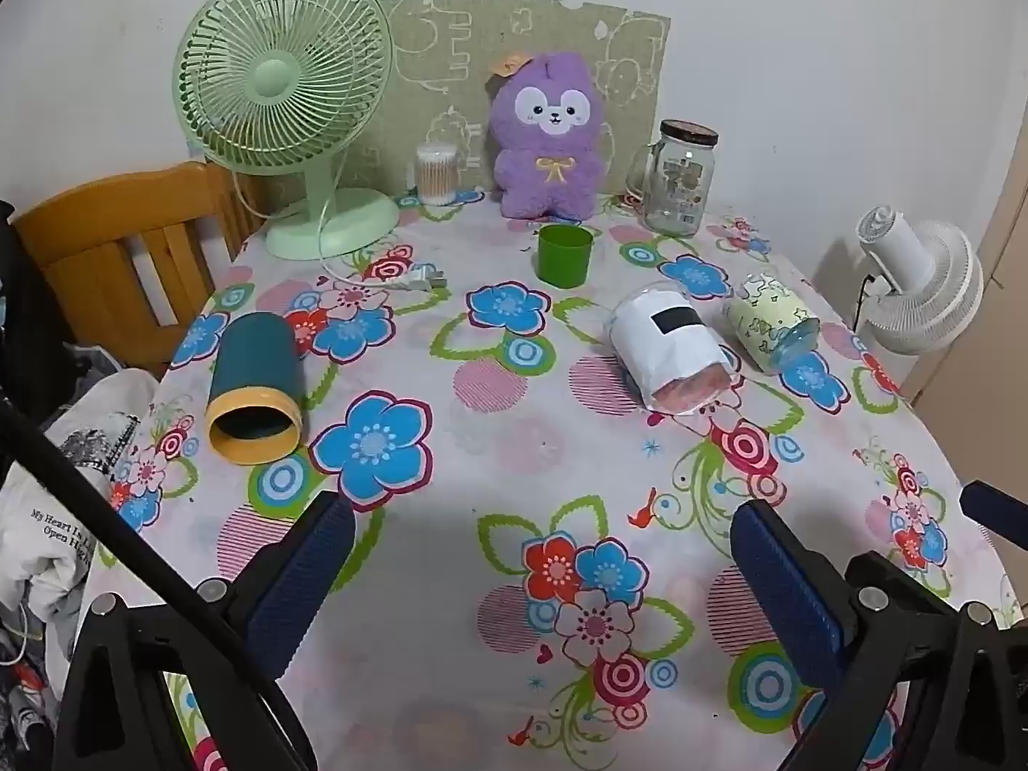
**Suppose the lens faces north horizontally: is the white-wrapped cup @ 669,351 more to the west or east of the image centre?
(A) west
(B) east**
B

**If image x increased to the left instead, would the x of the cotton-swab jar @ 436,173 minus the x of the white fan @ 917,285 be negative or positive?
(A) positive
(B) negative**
A

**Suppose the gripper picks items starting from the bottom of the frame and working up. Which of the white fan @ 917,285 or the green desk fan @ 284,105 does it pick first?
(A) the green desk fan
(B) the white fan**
B

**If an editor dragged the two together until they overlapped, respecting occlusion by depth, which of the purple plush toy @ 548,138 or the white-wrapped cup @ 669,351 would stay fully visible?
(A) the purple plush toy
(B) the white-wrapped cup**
B

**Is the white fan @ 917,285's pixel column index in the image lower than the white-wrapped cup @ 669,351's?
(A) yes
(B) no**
B

